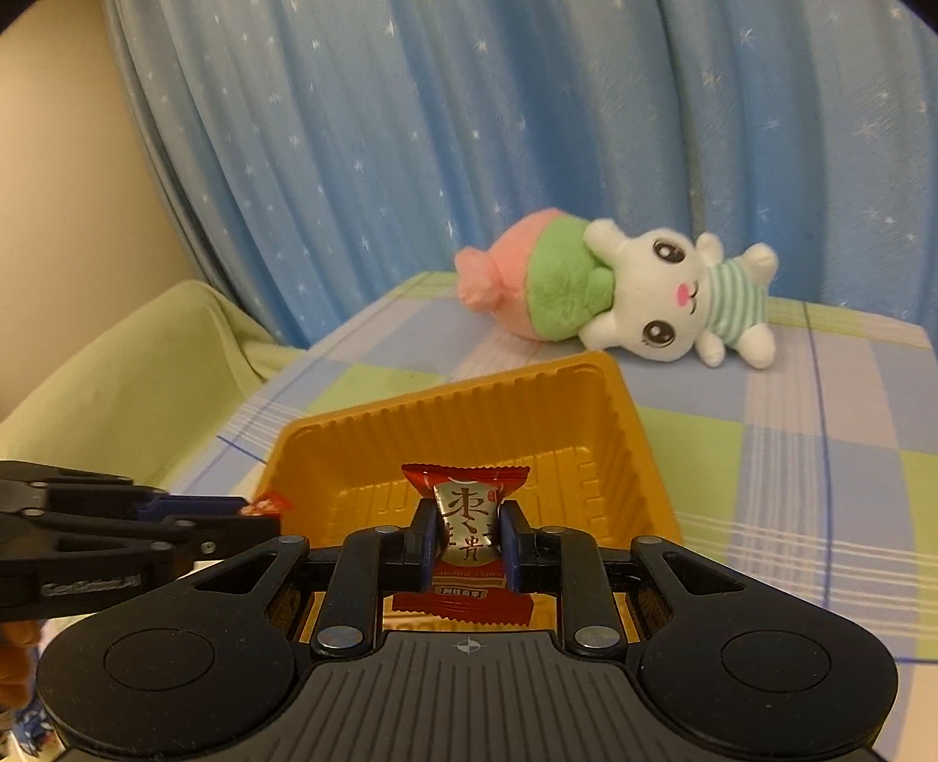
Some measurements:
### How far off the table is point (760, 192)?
Its height is 10 cm.

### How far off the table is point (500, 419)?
Its height is 4 cm.

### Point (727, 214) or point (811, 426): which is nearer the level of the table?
Point (811, 426) is lower.

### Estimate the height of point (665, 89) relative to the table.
It's 25 cm up.

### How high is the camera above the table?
It's 25 cm up.

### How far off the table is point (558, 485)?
Its height is 0 cm.

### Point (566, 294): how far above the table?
It's 7 cm up.

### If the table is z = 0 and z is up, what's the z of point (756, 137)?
Its height is 18 cm.

